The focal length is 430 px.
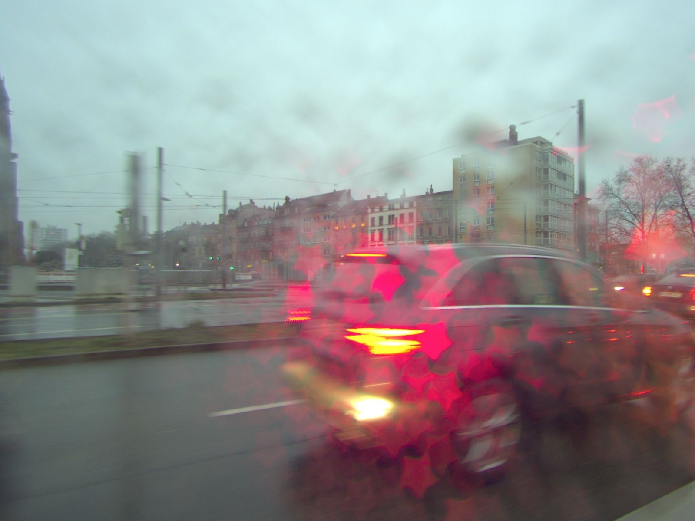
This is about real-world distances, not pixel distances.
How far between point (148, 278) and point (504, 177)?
6949 cm

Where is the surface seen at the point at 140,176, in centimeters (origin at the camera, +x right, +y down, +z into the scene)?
(-356, -139, 749)

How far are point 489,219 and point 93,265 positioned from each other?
7019 centimetres

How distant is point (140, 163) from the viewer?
7598 mm

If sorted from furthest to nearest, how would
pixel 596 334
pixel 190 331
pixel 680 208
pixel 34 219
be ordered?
pixel 34 219, pixel 680 208, pixel 190 331, pixel 596 334

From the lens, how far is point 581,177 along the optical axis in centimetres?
1478

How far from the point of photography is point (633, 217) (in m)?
17.7

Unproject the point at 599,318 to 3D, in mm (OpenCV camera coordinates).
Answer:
(2183, 488, 3639)

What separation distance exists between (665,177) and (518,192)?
5943cm

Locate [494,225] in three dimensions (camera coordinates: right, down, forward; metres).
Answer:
(26.80, -6.02, 76.89)

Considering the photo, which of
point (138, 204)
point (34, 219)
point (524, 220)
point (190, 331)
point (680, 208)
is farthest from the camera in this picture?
point (524, 220)

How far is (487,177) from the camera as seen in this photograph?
7818cm

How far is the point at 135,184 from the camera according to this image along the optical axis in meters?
7.98

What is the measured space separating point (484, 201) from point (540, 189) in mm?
9844

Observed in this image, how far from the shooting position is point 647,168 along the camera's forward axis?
17.3 metres

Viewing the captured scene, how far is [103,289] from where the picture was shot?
1843 cm

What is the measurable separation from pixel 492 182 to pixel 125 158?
76.8 m

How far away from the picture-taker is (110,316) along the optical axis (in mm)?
18508

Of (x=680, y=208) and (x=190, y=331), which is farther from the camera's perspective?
(x=680, y=208)

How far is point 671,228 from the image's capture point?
17.1m

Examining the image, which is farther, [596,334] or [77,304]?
[77,304]

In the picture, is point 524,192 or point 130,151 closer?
point 130,151

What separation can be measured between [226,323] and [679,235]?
17.9 metres
